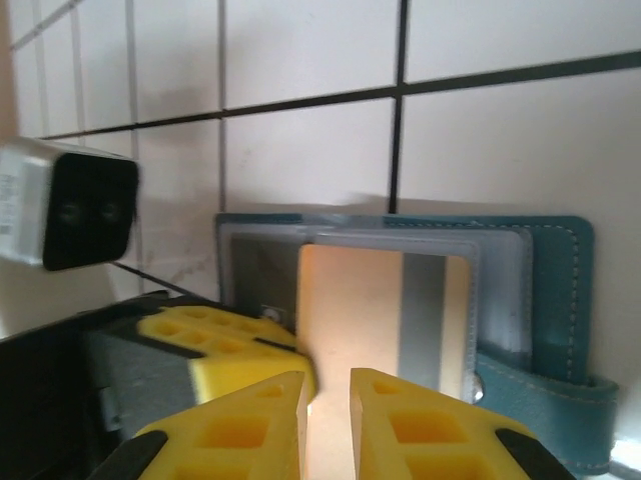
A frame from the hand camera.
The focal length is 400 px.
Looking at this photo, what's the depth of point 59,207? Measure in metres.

0.132 m

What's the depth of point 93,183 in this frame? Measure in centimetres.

14.3 cm

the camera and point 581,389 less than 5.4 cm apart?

no

